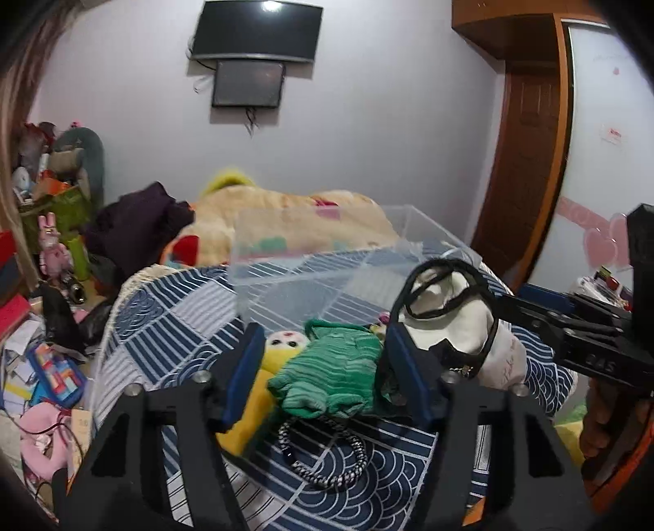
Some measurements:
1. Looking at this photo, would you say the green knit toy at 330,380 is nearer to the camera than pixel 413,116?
yep
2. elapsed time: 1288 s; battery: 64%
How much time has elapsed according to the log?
1288 s
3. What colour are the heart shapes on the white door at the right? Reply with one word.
Pink
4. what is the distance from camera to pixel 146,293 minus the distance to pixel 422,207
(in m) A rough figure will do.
-1.7
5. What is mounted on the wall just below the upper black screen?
A smaller dark screen or panel
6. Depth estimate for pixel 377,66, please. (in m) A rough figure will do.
1.3
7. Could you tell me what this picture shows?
A gripper reaches over a bed with a patterned blue cover, holding a clear plastic bin, soft toys and other items, in a cluttered bedroom with screens on the wall.
